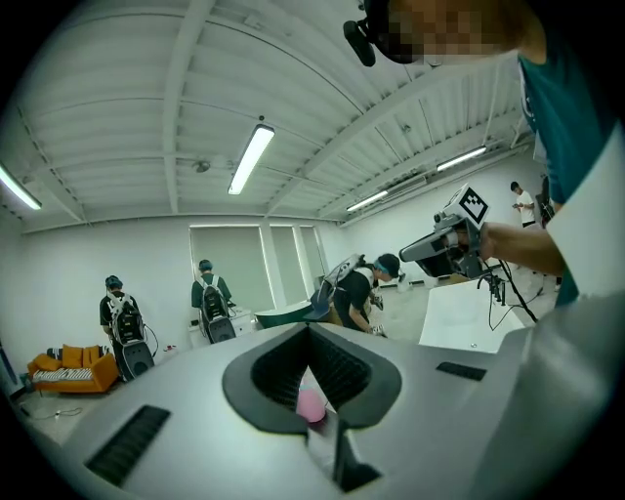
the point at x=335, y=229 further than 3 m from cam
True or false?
true
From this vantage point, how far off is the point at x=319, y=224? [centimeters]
455.3 cm
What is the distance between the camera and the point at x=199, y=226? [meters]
2.432 m
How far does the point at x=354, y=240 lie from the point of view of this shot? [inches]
196.9 in
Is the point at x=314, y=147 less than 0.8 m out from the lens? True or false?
false
